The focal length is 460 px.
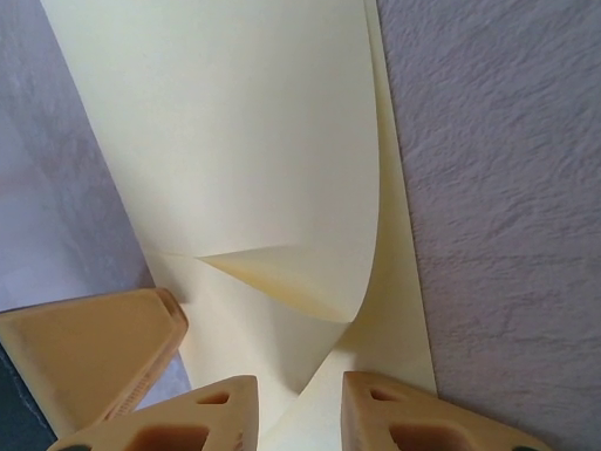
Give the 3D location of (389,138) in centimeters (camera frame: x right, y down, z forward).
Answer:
(1.3, -1.3, 6.7)

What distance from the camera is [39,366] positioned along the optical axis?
0.347ft

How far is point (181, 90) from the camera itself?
9.8cm

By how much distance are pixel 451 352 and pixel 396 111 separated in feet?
0.128

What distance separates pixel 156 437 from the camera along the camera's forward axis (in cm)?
7.2

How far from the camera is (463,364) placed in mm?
73

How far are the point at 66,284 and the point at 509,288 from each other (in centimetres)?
22.5

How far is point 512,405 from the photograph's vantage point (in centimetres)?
7.0

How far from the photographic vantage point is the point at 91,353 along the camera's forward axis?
11.4cm

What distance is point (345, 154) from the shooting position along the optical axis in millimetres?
74

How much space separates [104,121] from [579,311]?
0.122 meters

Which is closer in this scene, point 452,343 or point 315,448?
point 452,343

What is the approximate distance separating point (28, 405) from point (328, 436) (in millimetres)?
70

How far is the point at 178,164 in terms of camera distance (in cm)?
11.1

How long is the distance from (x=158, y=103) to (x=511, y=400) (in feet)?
0.303

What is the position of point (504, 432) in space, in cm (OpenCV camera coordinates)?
(3.0, 3.1, 6.8)

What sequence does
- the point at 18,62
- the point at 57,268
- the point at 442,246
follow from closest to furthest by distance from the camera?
the point at 442,246 < the point at 18,62 < the point at 57,268

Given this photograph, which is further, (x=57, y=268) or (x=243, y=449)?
(x=57, y=268)

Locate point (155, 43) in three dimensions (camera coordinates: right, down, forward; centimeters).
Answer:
(-3.1, -3.9, 9.8)

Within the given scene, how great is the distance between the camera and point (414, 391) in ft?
0.268

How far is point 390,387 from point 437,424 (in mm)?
13

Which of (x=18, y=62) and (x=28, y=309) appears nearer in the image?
(x=28, y=309)

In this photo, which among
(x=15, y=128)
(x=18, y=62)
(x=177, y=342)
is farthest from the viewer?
(x=15, y=128)
